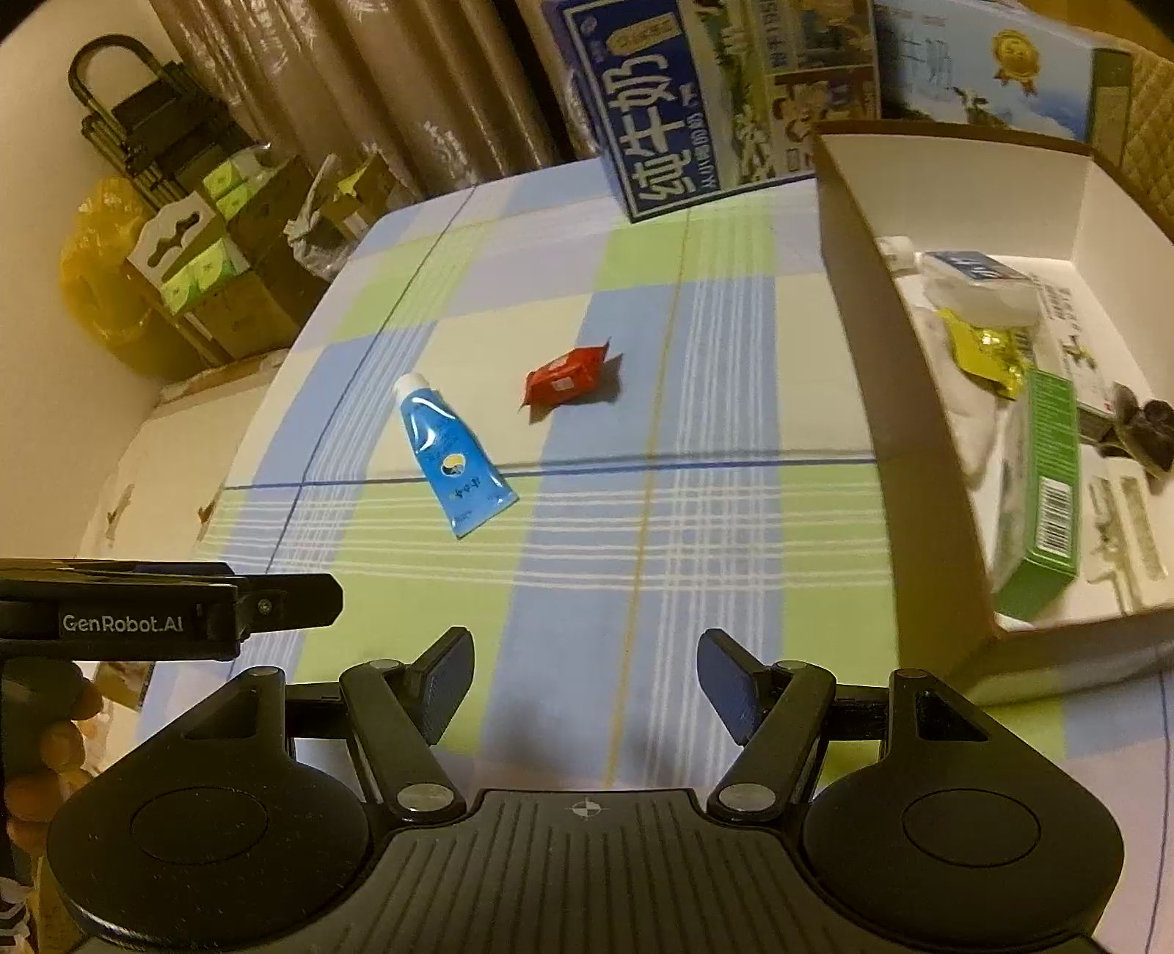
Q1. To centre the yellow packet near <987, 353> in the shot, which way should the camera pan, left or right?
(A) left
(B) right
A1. B

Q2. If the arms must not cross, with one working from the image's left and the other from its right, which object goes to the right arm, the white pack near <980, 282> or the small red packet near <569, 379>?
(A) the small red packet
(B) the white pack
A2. B

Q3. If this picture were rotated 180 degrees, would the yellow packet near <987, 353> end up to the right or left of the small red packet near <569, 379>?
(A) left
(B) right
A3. A

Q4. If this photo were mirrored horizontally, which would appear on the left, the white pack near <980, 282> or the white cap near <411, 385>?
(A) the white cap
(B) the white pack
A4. B

